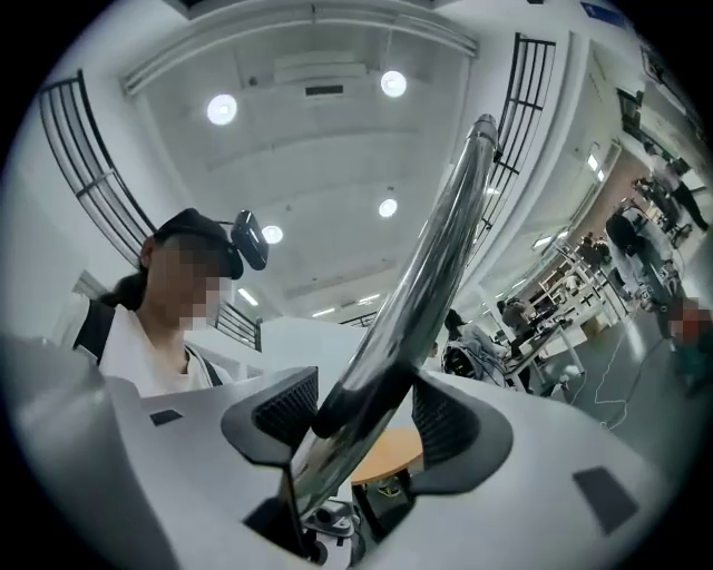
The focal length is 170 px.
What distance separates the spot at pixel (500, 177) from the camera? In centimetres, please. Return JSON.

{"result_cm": 243.3}

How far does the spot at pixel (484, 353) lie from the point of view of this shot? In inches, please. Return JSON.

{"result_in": 53.7}

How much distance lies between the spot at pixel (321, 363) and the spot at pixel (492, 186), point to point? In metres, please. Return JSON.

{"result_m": 5.668}

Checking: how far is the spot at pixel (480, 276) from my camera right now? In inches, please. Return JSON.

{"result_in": 144.4}

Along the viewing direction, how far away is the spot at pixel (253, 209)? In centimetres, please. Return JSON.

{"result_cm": 373.1}

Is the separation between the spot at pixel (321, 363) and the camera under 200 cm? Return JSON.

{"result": false}

